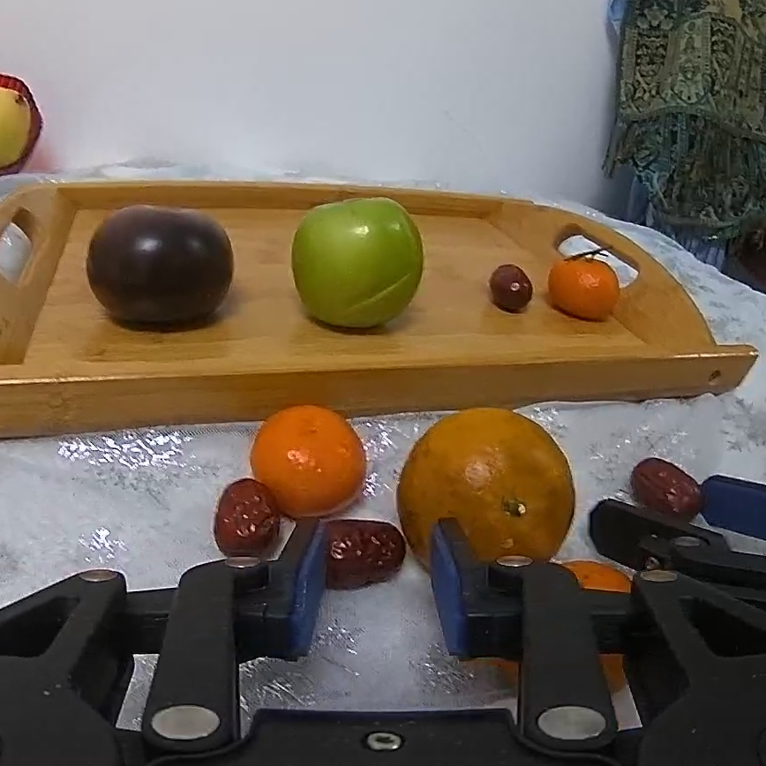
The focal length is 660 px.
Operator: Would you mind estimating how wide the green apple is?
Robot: 5.7cm
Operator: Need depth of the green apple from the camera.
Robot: 27.1cm
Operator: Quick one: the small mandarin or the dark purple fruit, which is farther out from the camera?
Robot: the small mandarin
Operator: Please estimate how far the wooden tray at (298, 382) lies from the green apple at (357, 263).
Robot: 6.7cm
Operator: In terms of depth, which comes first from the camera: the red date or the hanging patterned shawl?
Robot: the red date
